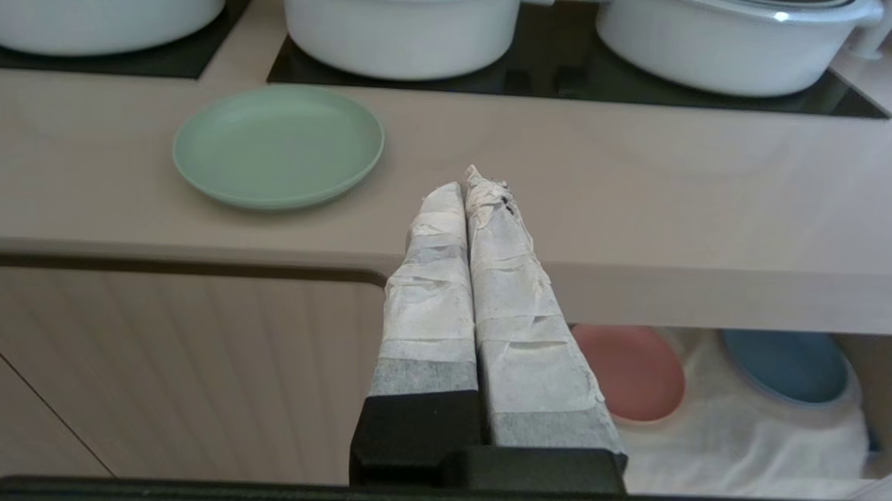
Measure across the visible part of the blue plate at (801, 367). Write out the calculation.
Physical span ≈ 18.6 cm
Endpoints: (734, 365), (848, 369)
Span in pixels = sqrt((848 - 734)^2 + (369 - 365)^2) = 114 px
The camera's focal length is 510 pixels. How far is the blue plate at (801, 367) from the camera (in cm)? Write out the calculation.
Distance from the camera = focal length * physical span / span in pixels = 510 * 18.6 / 114 = 83.2 cm
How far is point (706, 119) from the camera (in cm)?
60.6
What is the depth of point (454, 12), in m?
0.563
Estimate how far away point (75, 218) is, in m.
0.427
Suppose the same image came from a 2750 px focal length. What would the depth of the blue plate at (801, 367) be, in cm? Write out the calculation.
Distance from the camera = focal length * physical span / span in pixels = 2750 * 18.6 / 114 = 448.7 cm
